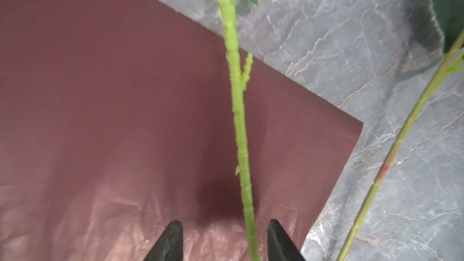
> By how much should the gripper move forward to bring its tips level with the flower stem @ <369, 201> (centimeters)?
approx. 2.6 centimeters
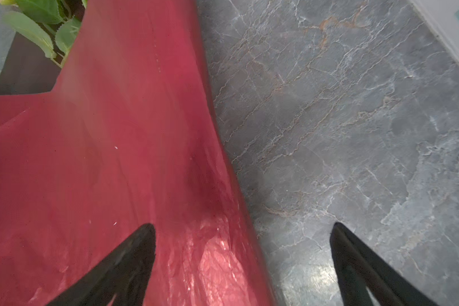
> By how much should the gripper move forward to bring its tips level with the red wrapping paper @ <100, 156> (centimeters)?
approx. 7.1 centimeters
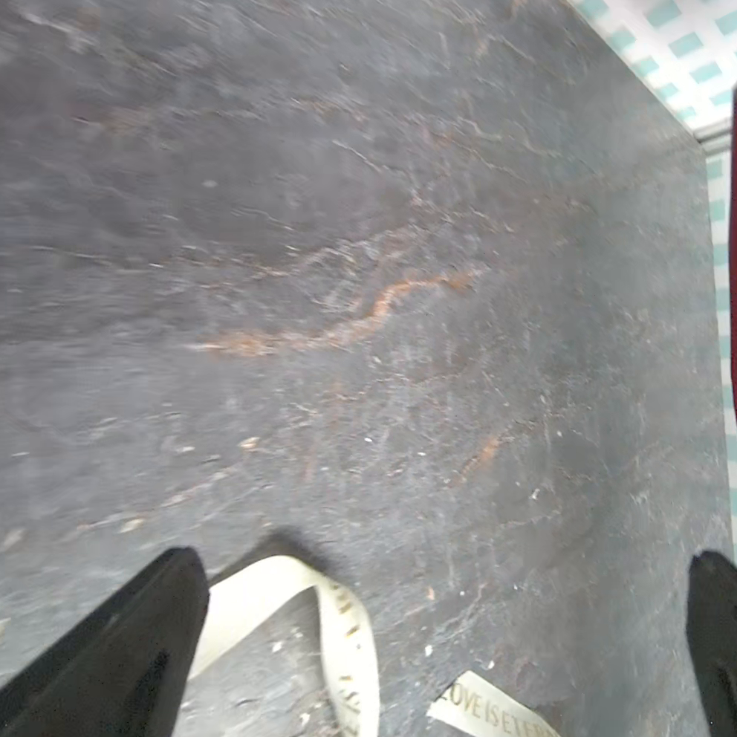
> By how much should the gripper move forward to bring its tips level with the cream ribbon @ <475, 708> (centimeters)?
approx. 9.0 centimeters
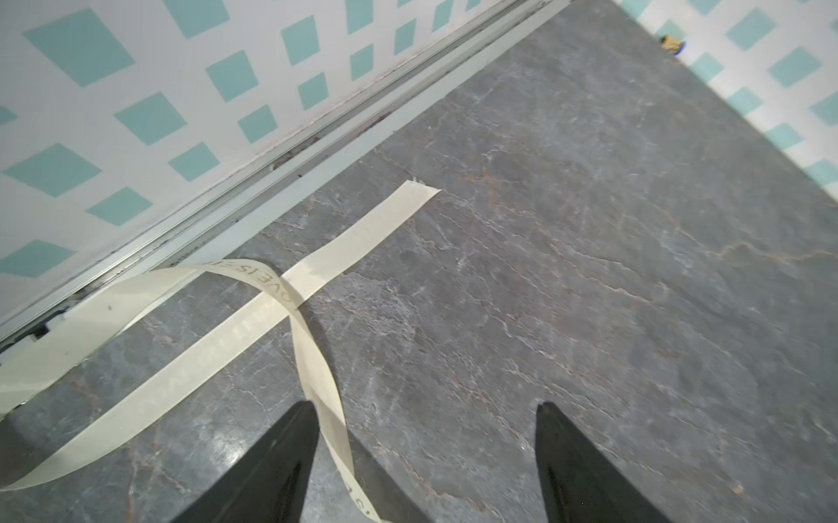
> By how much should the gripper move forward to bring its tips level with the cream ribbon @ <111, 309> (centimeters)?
approx. 9.9 centimeters
